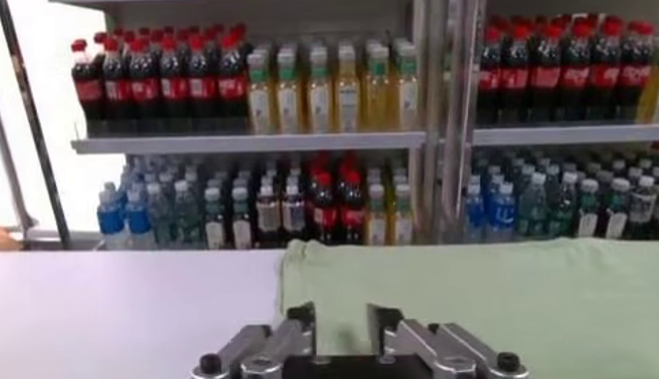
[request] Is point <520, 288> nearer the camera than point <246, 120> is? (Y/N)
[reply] Y.
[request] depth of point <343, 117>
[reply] 43.9 inches.
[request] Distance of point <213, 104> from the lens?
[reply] 43.7 inches.
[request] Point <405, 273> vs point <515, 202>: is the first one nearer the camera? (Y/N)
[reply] Y.
